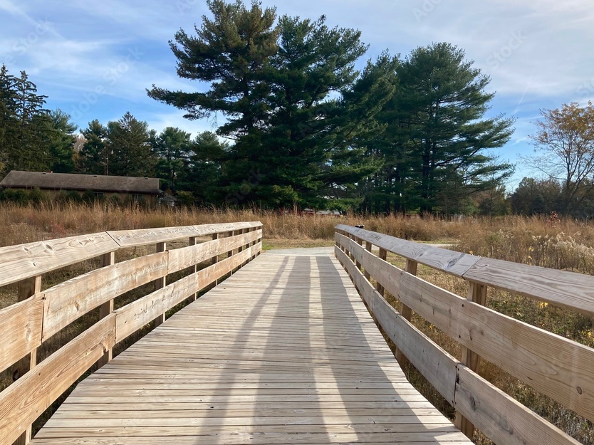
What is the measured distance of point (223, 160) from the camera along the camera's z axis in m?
28.4

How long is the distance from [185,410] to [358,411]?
1.00m

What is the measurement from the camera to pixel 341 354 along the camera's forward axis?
146 inches

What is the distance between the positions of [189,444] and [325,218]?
18.9 metres

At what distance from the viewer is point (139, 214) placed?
16.1 metres

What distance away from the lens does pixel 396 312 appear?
3903 millimetres

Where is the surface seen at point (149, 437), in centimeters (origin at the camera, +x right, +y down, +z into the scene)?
(-73, 106, 214)

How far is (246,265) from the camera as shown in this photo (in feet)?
31.0

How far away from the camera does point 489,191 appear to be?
3893 centimetres

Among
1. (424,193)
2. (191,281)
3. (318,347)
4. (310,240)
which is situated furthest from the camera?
(424,193)

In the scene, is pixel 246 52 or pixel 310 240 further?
pixel 246 52

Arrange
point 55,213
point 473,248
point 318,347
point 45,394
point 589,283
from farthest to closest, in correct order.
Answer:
point 55,213, point 473,248, point 318,347, point 45,394, point 589,283

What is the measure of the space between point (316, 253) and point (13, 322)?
39.0 feet

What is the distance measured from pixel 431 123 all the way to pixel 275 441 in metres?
33.5

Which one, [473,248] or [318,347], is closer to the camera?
[318,347]

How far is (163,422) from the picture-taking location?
231 cm

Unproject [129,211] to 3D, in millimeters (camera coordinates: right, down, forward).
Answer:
(-6307, -399, 16642)

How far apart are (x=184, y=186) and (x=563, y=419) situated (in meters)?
33.3

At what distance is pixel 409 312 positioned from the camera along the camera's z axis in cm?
381

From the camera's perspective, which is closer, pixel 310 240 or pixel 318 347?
pixel 318 347

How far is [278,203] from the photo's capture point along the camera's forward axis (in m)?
27.2

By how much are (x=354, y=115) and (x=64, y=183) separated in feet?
94.5

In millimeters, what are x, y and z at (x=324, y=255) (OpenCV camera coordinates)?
(810, 976, 13137)
